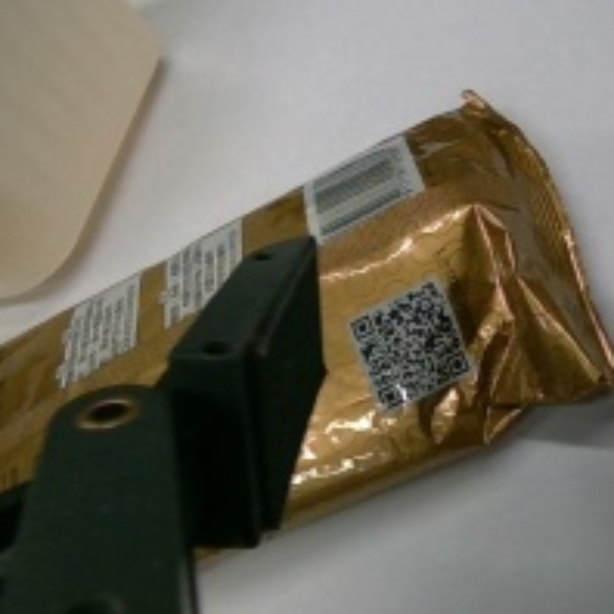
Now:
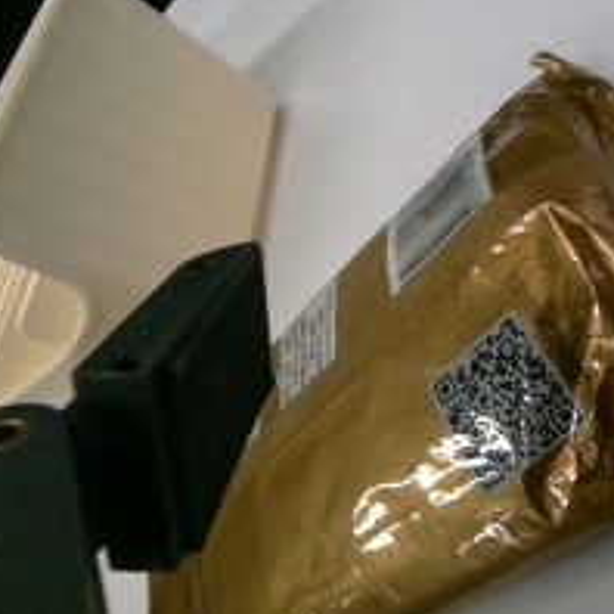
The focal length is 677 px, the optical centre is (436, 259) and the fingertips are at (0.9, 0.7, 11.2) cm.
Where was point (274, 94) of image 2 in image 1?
[159, 46]
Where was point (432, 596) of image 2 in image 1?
[314, 493]
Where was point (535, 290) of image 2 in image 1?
[455, 265]
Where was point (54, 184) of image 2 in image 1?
out of view
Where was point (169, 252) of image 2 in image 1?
[34, 159]
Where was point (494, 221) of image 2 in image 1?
[427, 208]
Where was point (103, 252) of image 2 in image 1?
out of view
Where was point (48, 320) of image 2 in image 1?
out of view
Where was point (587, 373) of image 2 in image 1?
[480, 336]
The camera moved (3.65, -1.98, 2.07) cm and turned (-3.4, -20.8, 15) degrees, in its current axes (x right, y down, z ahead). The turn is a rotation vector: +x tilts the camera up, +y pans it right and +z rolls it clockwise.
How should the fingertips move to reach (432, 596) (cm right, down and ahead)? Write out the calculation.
Match in image 1: (314, 493)
Lens distortion: small
With the camera's turn undone = (314, 493) rotated by (3.4, 20.8, -15) degrees = (620, 444)
Disparity in x = 620 − 432 = 188 px
Pixels from centre = 620 − 436 = 184 px
Depth = (focal length × move right − pixels from centre × move ahead) ÷ disparity = (677 × 3.65 − 184 × 2.07) ÷ 188 = (2471.05 − 380.88) ÷ 188 = 2090.17 ÷ 188 = 11.1 cm
Right of the camera = (x − centre x) × depth ÷ focal length = (432 − 436) × 11.1 ÷ 677 = -0.1 cm
Down from the camera = (y − centre y) × depth ÷ focal length = (596 − 259) × 11.1 ÷ 677 = 5.5 cm
From the fingertips = (right, down, depth) − fingertips = (-0.1, 5.5, 11.1) − (0.9, 0.7, 11.2) = (-1.0, 4.8, -0.1) cm
If I closed now, would that point be between the fingertips? no
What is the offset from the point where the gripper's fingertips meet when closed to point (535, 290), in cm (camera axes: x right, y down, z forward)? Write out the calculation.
Match in image 1: (455, 265)
Lens distortion: small
With the camera's turn undone = (455, 265) rotated by (3.4, 20.8, -15) degrees = (708, 184)
Disparity in x = 708 − 535 = 173 px
Pixels from centre = 708 − 436 = 272 px
Depth = (focal length × move right − pixels from centre × move ahead) ÷ disparity = (677 × 3.65 − 272 × 2.07) ÷ 173 = (2471.05 − 563.04) ÷ 173 = 1908.01 ÷ 173 = 11.0 cm
Right of the camera = (x − centre x) × depth ÷ focal length = (535 − 436) × 11.0 ÷ 677 = 1.6 cm
Down from the camera = (y − centre y) × depth ÷ focal length = (290 − 259) × 11.0 ÷ 677 = 0.5 cm
From the fingertips = (right, down, depth) − fingertips = (1.6, 0.5, 11.0) − (0.9, 0.7, 11.2) = (0.7, -0.2, -0.2) cm
If I closed now, would that point be between the fingertips? yes
